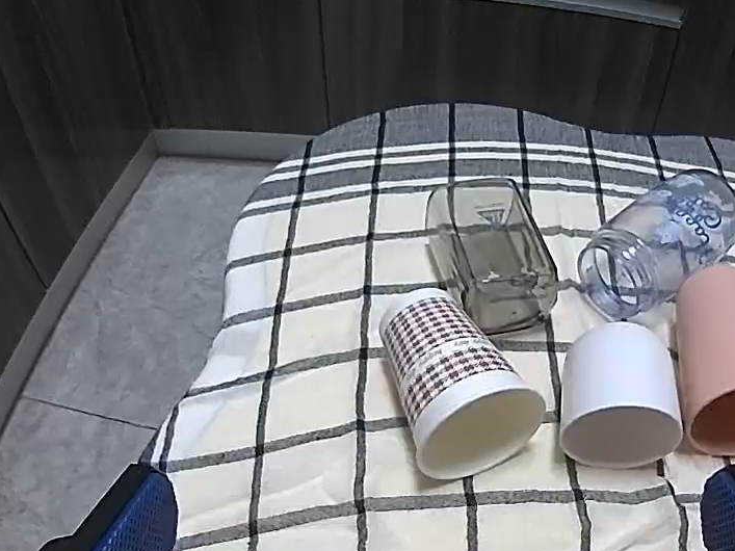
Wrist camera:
Does the white cup at (622,420) need to be pushed right or left to be horizontally centred in the photo? left
If the robot picked up the white cup at (622,420), which horizontal direction would it need to carry it to reach the patterned paper cup at (472,411)? left
Is the white cup at (622,420) wider than what fits between fingers that open to 100 mm? no
